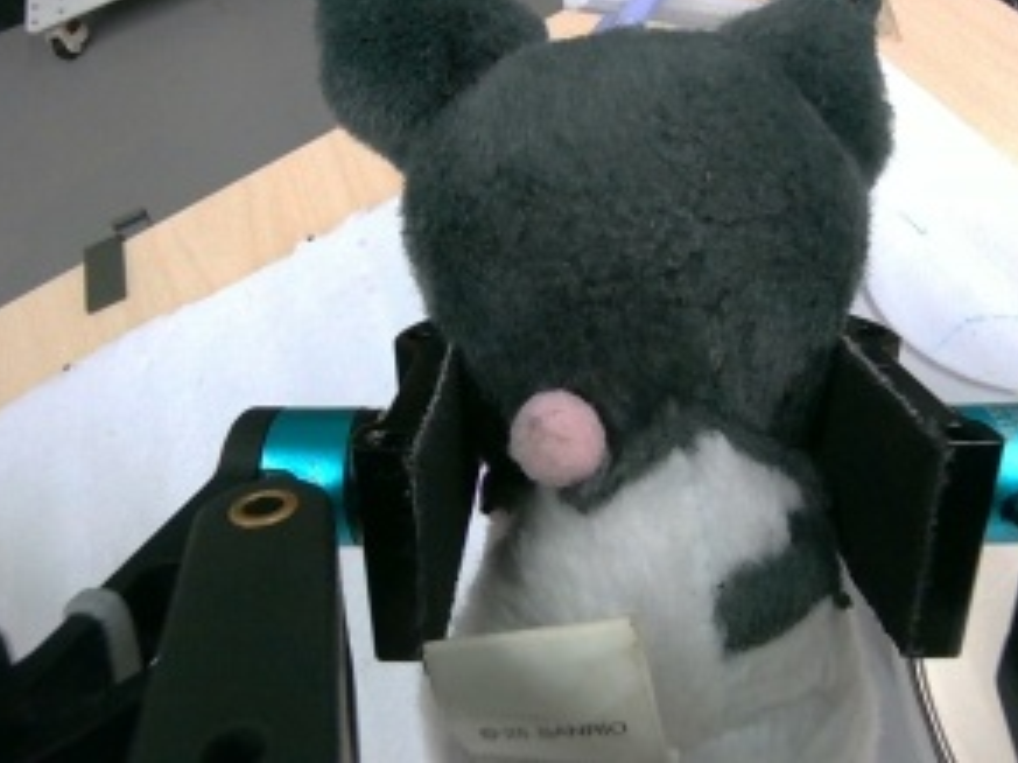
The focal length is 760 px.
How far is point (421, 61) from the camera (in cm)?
9.4
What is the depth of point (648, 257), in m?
0.081
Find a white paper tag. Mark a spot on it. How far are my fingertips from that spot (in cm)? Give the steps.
Where the fingertips would meet: pixel (618, 400), depth ≈ 11.2 cm
White paper tag: pixel (550, 694), depth ≈ 7.4 cm
Ahead = object depth - fingertip depth = 7.4 - 11.2 = -3.8 cm
Right of the fingertips ≈ -1.0 cm
Down from the fingertips ≈ 2.6 cm
Distance = √(ahead² + right² + down²) = √((-3.8)² + (-1.0)² + 2.6²) = 4.7 cm
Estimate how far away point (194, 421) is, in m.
0.308
